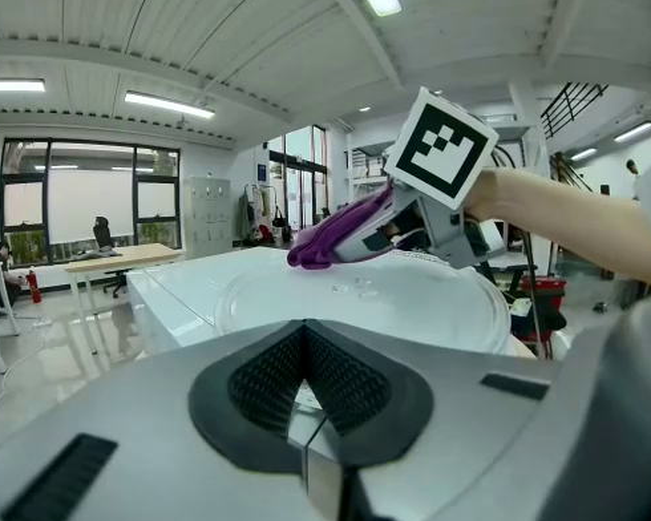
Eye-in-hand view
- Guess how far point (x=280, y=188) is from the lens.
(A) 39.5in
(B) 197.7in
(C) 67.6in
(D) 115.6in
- (B)
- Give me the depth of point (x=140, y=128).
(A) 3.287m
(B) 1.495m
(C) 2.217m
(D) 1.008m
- (C)
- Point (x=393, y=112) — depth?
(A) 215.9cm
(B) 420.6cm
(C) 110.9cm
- (B)
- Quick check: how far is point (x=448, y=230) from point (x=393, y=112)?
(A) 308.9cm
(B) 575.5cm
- (B)
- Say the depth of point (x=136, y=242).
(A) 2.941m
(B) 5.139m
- (A)
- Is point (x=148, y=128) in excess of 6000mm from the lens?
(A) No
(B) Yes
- (A)
